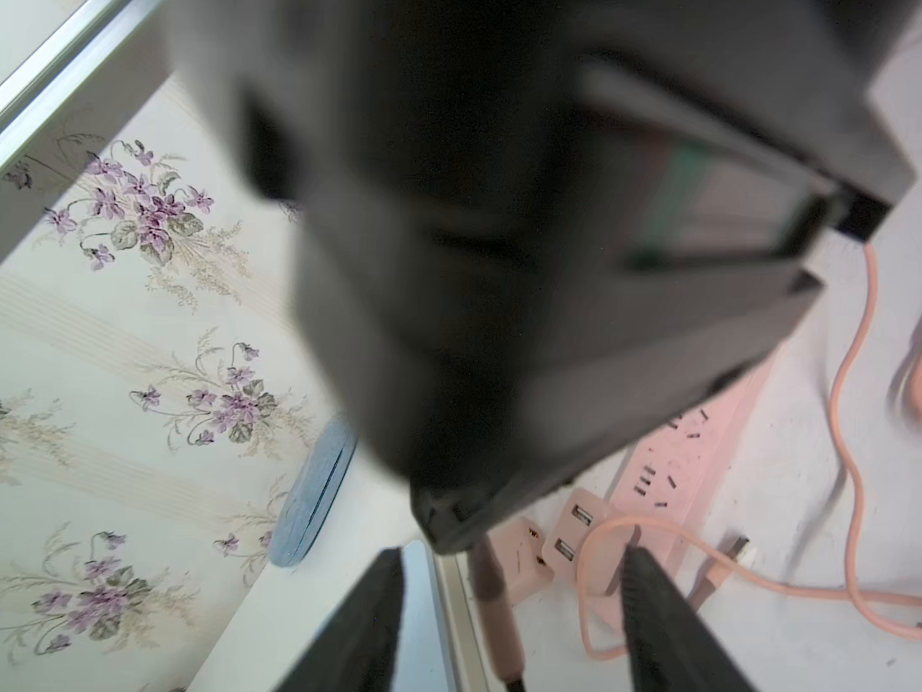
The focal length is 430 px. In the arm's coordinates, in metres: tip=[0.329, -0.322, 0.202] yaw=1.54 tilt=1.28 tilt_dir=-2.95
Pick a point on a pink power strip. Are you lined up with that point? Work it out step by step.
Pink power strip: pixel (668, 481)
Spot straight below the gripper: (751, 661)
Offset right in the image ~ -0.010 m
Offset up in the image ~ 0.078 m
Image right, in the arm's axes = (cos(yaw), sin(yaw)) = (cos(1.54), sin(1.54)) = (0.031, 1.000)
Image up, in the arm's axes = (-sin(yaw), cos(yaw)) = (-1.000, 0.031)
Move = offset right * image right + offset up * image up = -0.010 * (0.031, 1.000) + 0.078 * (-1.000, 0.031) = (-0.078, -0.008) m
Target = tip + move = (0.329, -0.322) + (-0.078, -0.008) = (0.251, -0.330) m
Distance to move = sqrt((-0.078)**2 + (-0.008)**2) = 0.078 m
Lined up (within 0.02 m)? 0.078 >= 0.02, so no
